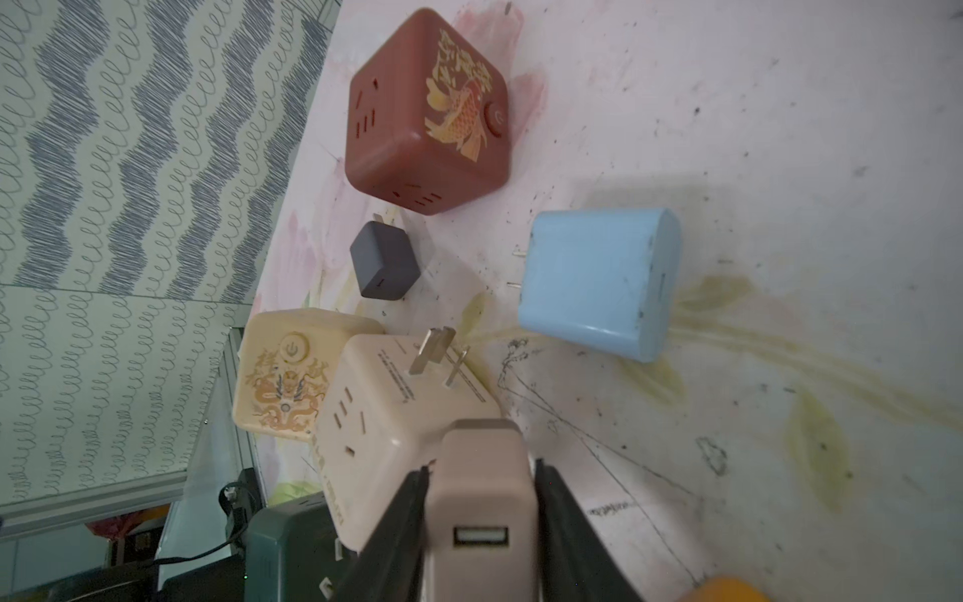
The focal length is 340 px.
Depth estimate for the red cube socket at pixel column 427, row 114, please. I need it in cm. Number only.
12.6
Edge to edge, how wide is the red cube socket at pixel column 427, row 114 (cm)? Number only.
8.0
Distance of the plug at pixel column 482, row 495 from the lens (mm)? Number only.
80
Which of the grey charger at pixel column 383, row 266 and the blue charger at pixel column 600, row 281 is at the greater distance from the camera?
grey charger
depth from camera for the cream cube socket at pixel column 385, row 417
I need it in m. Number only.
0.116
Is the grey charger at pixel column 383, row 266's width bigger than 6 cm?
No.
